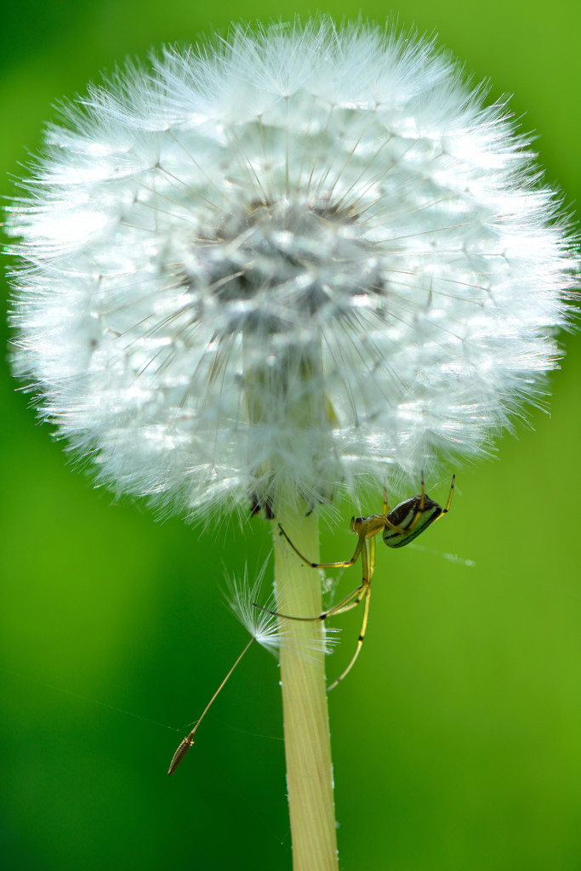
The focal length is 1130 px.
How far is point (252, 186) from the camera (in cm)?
8.5
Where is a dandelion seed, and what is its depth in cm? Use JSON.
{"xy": [267, 617], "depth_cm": 8.7}
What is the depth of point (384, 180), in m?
0.09
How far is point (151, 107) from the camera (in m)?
0.09
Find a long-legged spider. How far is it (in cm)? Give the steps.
Position in the image: (367, 532)
Endpoints: (328, 689), (454, 475)
Size in pixels = √((454 − 328)² + (689 − 475)²) = 248 px
Real size ≈ 1.9 cm
Depth = focal length × real size / size in pixels = 1130 × 1.9 / 248 = 8.7 cm
